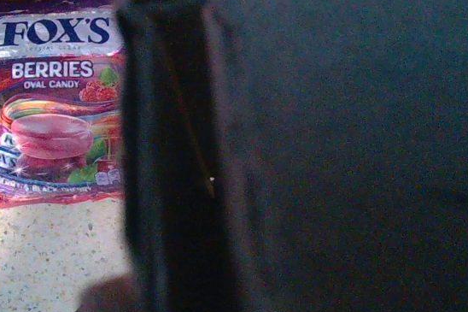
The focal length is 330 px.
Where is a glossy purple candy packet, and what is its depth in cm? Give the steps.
Pixel: (49, 103)
Edge pixels: (41, 1), (56, 203)
Apparent span = √((56 - 41)² + (203 - 1)²) = 203 px
Physical span ≈ 15.1 cm
Depth = focal length × physical span / apparent span = 330 × 15.1 / 203 = 24.5 cm
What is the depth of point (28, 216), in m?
0.26
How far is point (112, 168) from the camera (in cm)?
23.1
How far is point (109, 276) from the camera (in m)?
0.26
